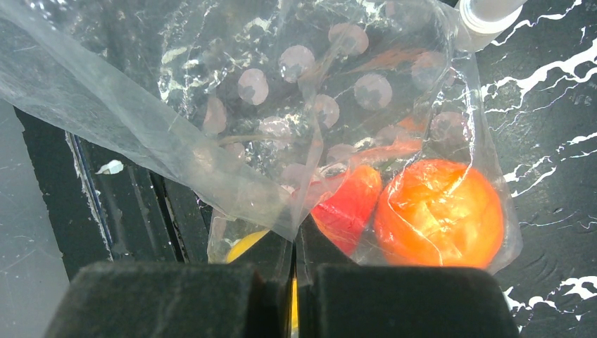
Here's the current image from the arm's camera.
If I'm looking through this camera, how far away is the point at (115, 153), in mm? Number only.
285
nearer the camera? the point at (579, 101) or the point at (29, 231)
point at (579, 101)
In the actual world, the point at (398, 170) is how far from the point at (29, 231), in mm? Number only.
357
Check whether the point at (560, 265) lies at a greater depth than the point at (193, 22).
nope
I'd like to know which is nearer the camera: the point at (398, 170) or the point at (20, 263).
point at (398, 170)
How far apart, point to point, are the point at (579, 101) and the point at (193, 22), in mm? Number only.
300
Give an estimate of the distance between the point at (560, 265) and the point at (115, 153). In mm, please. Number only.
376
